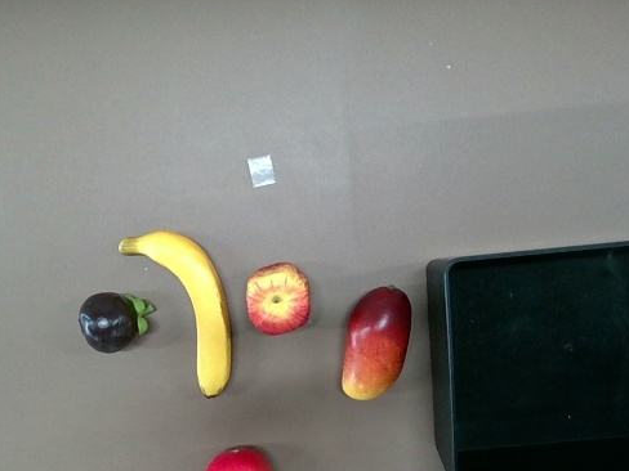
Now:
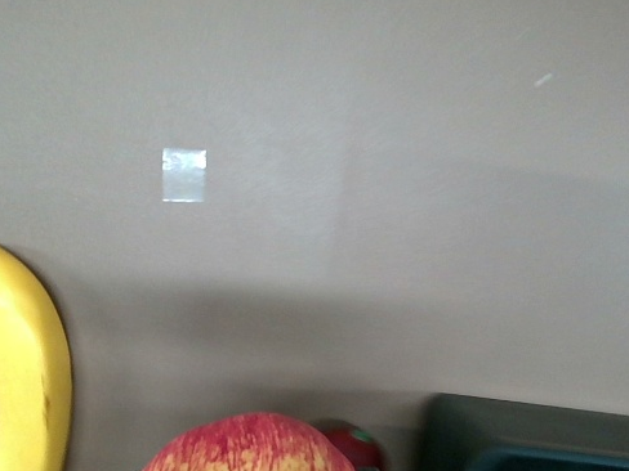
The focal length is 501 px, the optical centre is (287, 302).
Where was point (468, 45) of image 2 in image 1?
[401, 59]
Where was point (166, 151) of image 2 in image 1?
[249, 160]
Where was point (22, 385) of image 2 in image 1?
[207, 299]
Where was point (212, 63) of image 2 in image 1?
[263, 106]
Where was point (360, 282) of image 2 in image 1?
[372, 206]
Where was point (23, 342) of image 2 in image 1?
[203, 276]
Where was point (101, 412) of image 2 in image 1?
[244, 313]
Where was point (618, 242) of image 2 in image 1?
[517, 147]
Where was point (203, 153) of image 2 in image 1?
[269, 156]
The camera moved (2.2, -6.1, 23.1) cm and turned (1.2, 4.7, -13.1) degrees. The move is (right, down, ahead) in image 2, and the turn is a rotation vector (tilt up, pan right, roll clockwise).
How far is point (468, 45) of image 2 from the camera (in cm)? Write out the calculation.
Match in image 1: (401, 59)
Lens distortion: small
Without the rotation = (401, 59) rotated by (-1.2, -4.7, 13.1) degrees = (407, 103)
Shift in x = 407 − 468 = -61 px
Pixels from centre = 407 − 287 = 120 px
Depth = (focal length × move right − pixels from centre × move ahead) ÷ shift = (501 × 2.2 − 120 × 23.1) ÷ (-61) = (1102.2 − 2772) ÷ (-61) = -1669.8 ÷ (-61) = 27.4 cm
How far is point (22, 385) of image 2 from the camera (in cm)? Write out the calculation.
Match in image 1: (207, 299)
Lens distortion: small
Without the rotation = (207, 299) rotated by (-1.2, -4.7, 13.1) degrees = (166, 286)
Shift in x = 166 − 22 = 144 px
Pixels from centre = 166 − 287 = -121 px
Depth = (focal length × move right − pixels from centre × move ahead) ÷ shift = (501 × 2.2 − (-121) × 23.1) ÷ 144 = (1102.2 − (-2795.1)) ÷ 144 = 3897.3 ÷ 144 = 27.1 cm
